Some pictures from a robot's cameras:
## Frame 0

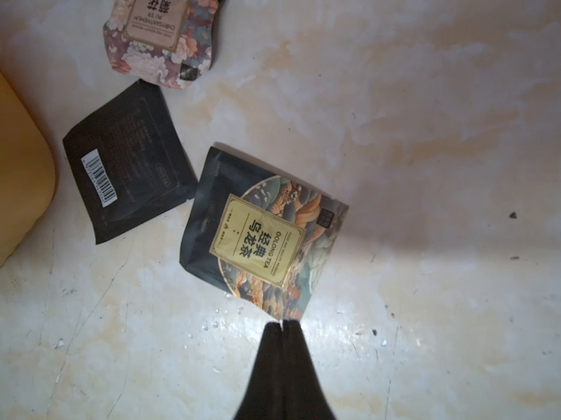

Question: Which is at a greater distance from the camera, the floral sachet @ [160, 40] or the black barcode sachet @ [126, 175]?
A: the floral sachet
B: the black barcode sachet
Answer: B

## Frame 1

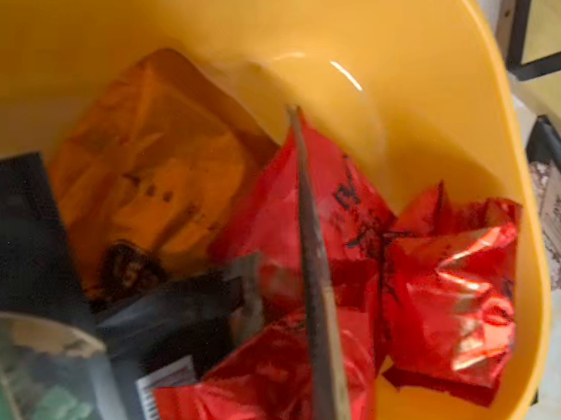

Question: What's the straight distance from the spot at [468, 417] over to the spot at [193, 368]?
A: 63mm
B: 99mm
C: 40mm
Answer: B

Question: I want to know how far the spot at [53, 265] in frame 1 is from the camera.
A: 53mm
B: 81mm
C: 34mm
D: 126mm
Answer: D

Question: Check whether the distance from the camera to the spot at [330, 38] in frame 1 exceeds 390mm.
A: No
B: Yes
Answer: A

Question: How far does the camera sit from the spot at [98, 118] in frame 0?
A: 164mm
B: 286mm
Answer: A

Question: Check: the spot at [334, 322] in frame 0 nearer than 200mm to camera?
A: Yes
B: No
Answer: A

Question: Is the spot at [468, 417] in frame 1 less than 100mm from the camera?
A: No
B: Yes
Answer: A

